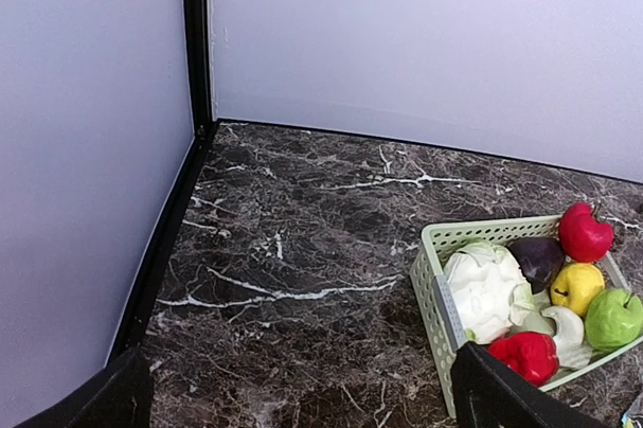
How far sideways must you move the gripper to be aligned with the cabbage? 20.1 cm to the right
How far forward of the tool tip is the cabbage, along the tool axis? roughly 19.3 cm
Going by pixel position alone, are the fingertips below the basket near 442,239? yes
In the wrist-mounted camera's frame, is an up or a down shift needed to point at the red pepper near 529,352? down
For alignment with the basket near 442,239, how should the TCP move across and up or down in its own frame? 16.7 cm to the right / 13.9 cm down
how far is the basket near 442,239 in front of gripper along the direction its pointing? roughly 27.1 cm
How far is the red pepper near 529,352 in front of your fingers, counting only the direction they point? roughly 12.6 cm
